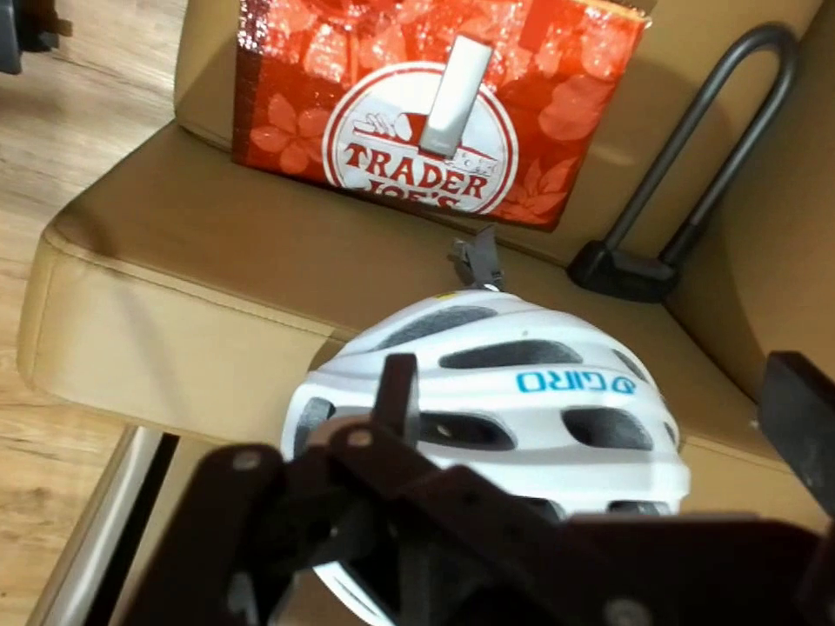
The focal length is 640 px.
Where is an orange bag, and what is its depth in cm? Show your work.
Pixel: (424, 103)
Edges: (236, 97), (600, 116)
Apparent span = sqrt((600 - 236)^2 + (116 - 97)^2) = 364 px
Physical span ≈ 29.2 cm
Depth = focal length * physical span / apparent span = 640 * 29.2 / 364 = 51.3 cm
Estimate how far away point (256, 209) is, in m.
0.46
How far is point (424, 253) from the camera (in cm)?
52.4
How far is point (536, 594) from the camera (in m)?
0.07
